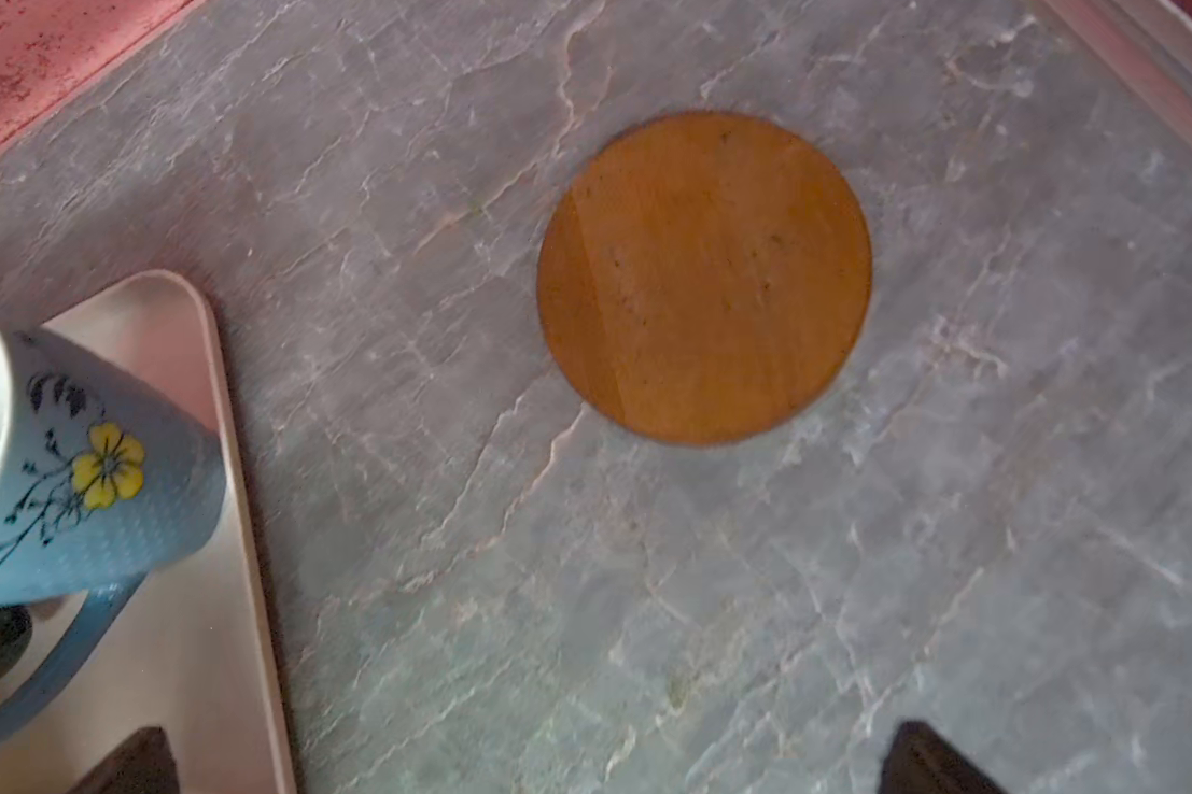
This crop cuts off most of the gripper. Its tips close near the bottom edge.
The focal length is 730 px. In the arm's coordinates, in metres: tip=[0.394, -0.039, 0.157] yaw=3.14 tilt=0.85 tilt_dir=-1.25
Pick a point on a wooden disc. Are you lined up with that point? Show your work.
Wooden disc: at (705, 279)
Where the gripper would land if it went straight down: (671, 687)
Offset right in the picture ~ 0.023 m
Offset up in the picture ~ 0.119 m
Picture right, in the arm's axes = (cos(yaw), sin(yaw)) = (cos(3.14), sin(3.14)) = (-1.000, 0.002)
Picture up, in the arm's axes = (-sin(yaw), cos(yaw)) = (-0.002, -1.000)
Move = offset right * picture right + offset up * picture up = 0.023 * (-1.000, 0.002) + 0.119 * (-0.002, -1.000) = (-0.023, -0.119) m
New position = tip + move = (0.394, -0.039) + (-0.023, -0.119) = (0.371, -0.158) m
Distance to move = sqrt((-0.023)**2 + (-0.119)**2) = 0.121 m
Lined up (within 0.02 m)? 0.121 >= 0.02, so no
